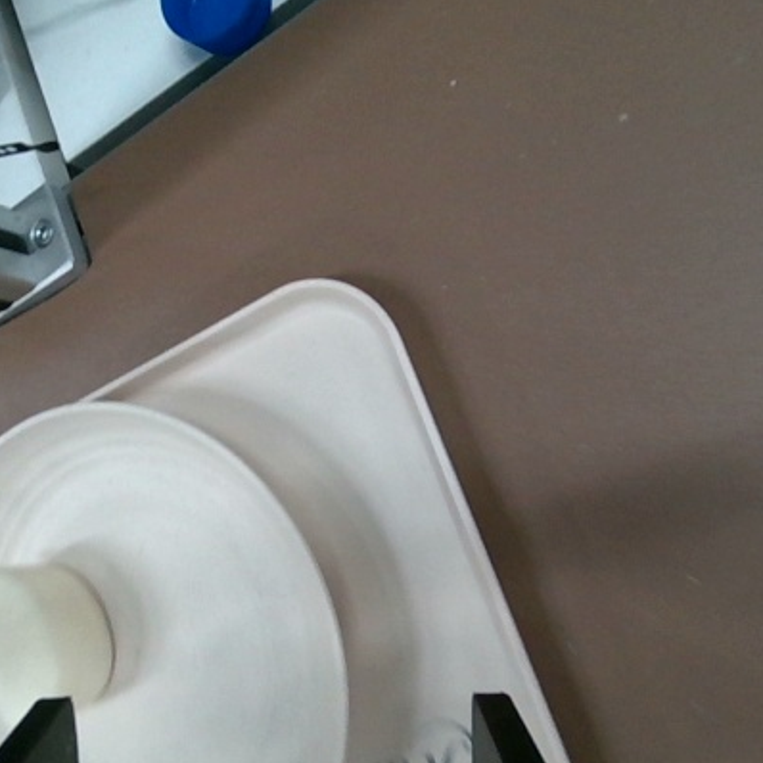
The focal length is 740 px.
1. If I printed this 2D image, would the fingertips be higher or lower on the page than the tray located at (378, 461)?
Lower
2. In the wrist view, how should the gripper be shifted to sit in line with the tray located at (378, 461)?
Right 1.2 inches and up 1.7 inches
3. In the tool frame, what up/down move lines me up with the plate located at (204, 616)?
Down 0.9 inches
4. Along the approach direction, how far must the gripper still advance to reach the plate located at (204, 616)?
4.9 inches
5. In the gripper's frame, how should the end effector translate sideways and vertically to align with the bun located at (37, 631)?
Left 4.0 inches and down 1.2 inches
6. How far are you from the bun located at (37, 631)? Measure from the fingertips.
6.6 inches
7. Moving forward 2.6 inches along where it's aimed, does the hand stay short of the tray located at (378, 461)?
Yes
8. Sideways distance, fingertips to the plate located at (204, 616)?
Left 1.4 inches
